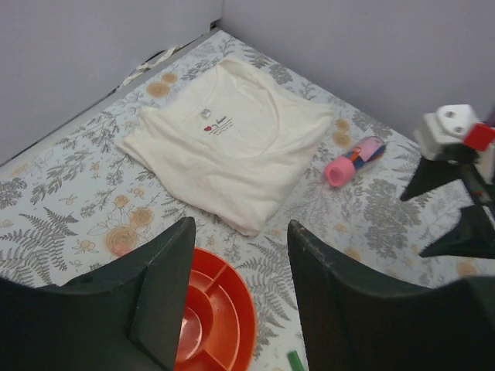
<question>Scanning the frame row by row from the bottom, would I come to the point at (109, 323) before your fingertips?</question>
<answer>Yes</answer>
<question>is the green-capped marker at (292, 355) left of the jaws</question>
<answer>No</answer>
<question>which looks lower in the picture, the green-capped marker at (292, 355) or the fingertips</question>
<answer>The green-capped marker at (292, 355)</answer>
